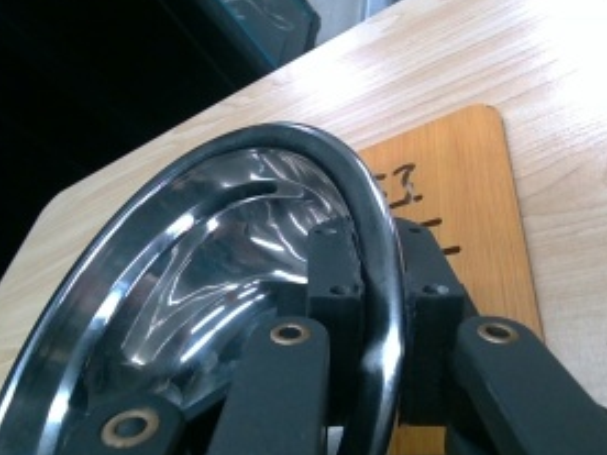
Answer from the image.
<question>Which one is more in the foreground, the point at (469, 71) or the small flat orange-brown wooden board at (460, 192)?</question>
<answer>the small flat orange-brown wooden board at (460, 192)</answer>
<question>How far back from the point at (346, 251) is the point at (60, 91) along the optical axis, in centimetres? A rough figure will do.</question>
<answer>111 cm</answer>
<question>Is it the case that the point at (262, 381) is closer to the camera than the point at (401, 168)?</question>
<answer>yes</answer>
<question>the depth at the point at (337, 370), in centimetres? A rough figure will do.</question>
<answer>8 cm</answer>
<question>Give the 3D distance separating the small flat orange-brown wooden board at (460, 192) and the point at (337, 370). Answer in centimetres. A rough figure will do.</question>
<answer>12 cm</answer>
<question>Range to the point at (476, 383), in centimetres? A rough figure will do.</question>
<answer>6 cm</answer>
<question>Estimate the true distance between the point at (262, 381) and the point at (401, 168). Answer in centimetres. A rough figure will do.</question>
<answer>16 cm</answer>
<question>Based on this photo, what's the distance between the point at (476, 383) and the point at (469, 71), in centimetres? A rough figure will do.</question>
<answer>20 cm</answer>
